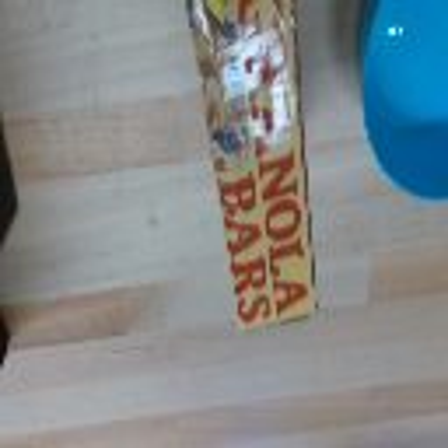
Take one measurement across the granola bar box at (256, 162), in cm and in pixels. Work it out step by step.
True size ≈ 3.3 cm
Edge pixels: (215, 165), (302, 159)
Apparent size = √((302 - 215)² + (165 - 159)²) = 87 px
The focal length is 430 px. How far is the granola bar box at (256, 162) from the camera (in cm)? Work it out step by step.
Depth = focal length × true size / apparent size = 430 × 3.3 / 87 = 16.3 cm
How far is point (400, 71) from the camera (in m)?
0.281
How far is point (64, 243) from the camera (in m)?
0.326
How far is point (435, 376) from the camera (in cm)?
38.9
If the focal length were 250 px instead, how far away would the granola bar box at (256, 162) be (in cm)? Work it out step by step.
Depth = focal length × true size / apparent size = 250 × 3.3 / 87 = 9.5 cm
